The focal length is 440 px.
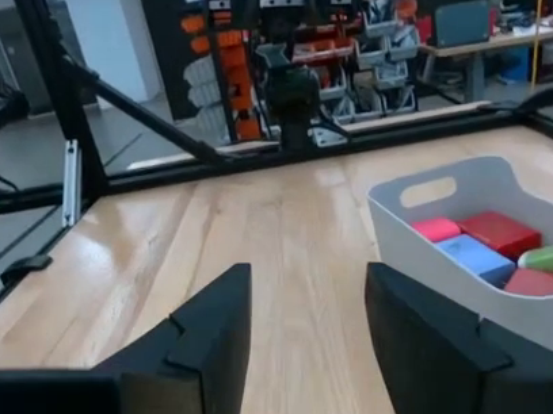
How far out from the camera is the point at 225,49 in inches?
108.93

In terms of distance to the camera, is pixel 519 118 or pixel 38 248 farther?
pixel 519 118

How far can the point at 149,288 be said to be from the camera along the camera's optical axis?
461mm

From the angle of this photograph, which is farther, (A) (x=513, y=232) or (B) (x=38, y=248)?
(B) (x=38, y=248)

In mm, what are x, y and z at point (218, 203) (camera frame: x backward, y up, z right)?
(-648, 5, -86)

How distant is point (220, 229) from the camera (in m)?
0.56

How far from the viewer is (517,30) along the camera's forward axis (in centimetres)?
226.8

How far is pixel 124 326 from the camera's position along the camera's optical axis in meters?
0.41

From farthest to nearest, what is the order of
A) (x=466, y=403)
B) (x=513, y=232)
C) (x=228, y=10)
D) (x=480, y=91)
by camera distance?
1. (x=480, y=91)
2. (x=228, y=10)
3. (x=513, y=232)
4. (x=466, y=403)

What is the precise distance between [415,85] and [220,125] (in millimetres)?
1307

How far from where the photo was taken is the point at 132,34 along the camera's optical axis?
4986mm

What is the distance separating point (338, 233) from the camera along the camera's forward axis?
0.50 m

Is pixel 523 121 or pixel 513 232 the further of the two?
pixel 523 121

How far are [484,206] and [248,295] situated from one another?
0.39m

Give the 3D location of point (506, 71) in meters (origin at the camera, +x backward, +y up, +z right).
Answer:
(-3.398, 1.047, 1.763)

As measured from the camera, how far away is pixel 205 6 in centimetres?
52.8

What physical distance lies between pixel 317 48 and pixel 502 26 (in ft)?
3.25

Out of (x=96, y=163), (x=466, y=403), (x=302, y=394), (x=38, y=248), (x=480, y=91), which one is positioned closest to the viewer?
(x=466, y=403)

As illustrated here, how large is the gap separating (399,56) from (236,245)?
2.03 metres

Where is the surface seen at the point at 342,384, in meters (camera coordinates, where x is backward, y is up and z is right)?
(-0.300, -0.122, 0.044)

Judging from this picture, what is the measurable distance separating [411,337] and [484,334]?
14 millimetres

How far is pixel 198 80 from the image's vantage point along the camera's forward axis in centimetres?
291.1

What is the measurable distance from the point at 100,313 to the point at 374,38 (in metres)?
2.19
